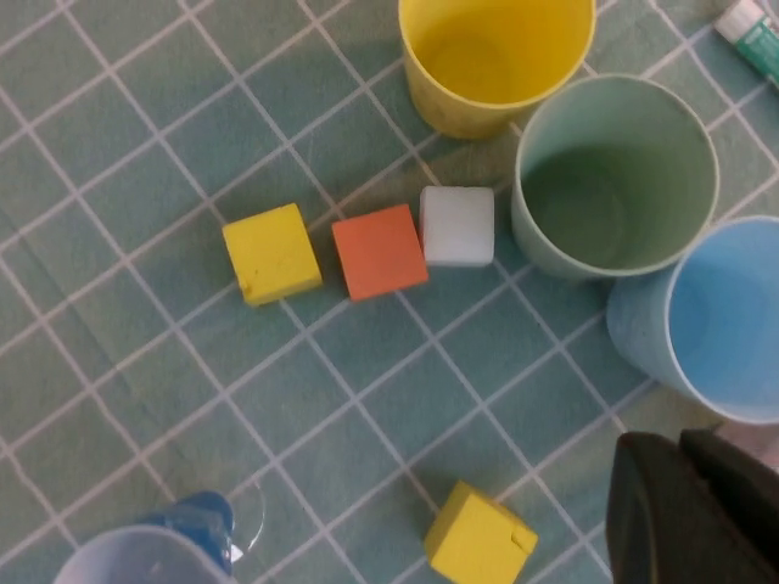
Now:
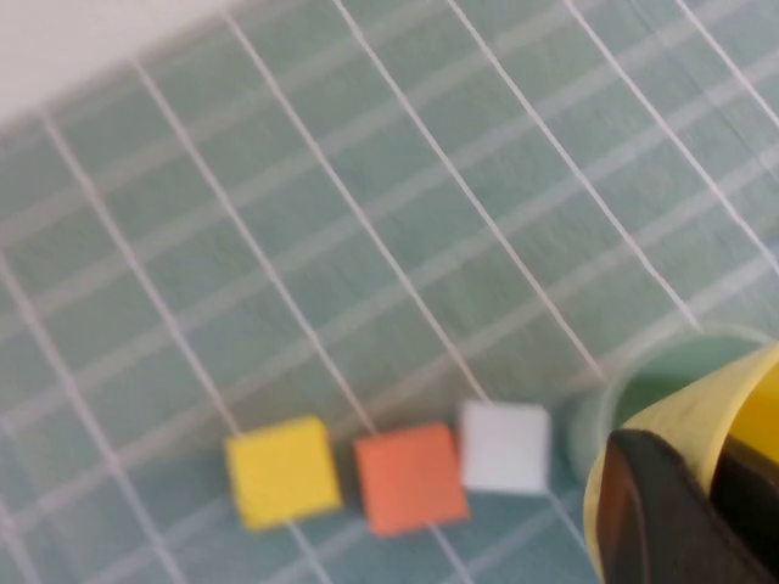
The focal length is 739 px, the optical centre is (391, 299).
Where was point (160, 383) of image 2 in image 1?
[151, 190]
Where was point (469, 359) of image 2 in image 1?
[421, 151]
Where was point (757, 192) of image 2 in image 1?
out of view
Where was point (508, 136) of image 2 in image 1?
out of view
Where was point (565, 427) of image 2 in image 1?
[507, 209]
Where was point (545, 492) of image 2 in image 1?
[492, 264]
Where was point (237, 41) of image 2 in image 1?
out of view
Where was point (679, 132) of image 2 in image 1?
out of view
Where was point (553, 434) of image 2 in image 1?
[497, 216]
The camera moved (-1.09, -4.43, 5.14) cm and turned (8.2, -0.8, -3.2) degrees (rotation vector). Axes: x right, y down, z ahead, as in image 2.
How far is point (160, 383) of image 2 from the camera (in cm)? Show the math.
Same point in image 1: (151, 190)
Lens distortion: small
Without the rotation = (151, 190) rotated by (-8.2, 0.8, 3.2) degrees = (169, 284)
Disparity in y = 284 - 383 = -99 px
Pixels from centre = 284 - 299 = -15 px
Depth = (focal length * move down - pixels from centre * move ahead) / disparity = (739 * (-4.43) - (-15) * 5.14) / (-99) = (-3273.77 - (-77.1)) / (-99) = -3196.67 / (-99) = 32.3 cm
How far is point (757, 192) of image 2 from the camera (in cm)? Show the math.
Same point in image 1: out of view, so can't triangulate
Depth ~ 36.2 cm
